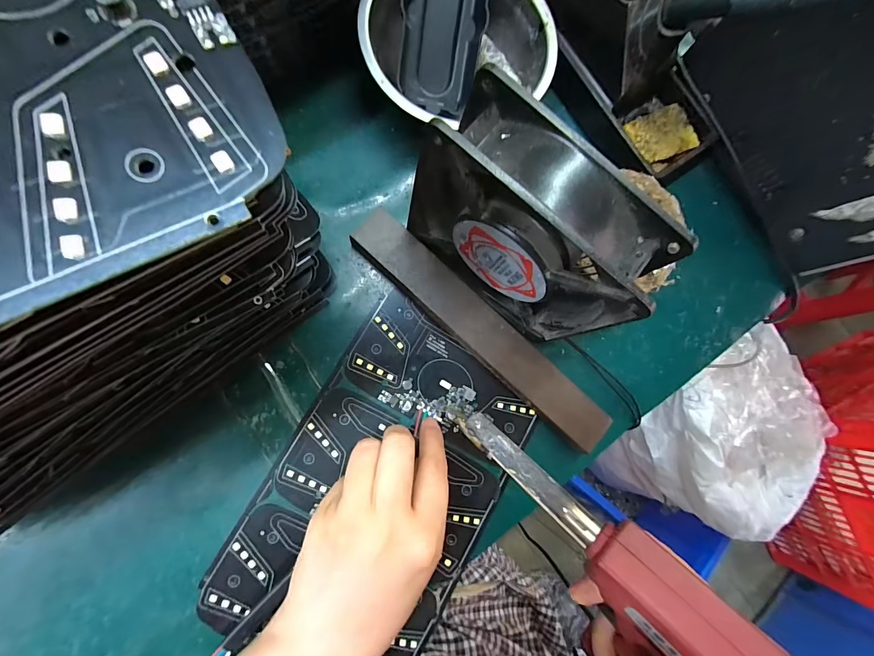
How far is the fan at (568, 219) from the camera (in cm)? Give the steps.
Opposite edges: (430, 124), (647, 317)
Physical span ≈ 16.0 cm
Span in the image = √((647 − 430)² + (317 − 124)²) = 290 px
Focal length ≈ 380 px
Distance from the camera = focal length × physical span / span in the image = 380 × 16.0 / 290 = 21.0 cm
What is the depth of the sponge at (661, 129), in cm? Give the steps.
Opposite edges: (632, 144), (688, 118)
Physical span ≈ 4.5 cm
Span in the image = √((688 − 632)² + (144 − 118)²) = 62 px
Distance from the camera = focal length × physical span / span in the image = 380 × 4.5 / 62 = 27.6 cm
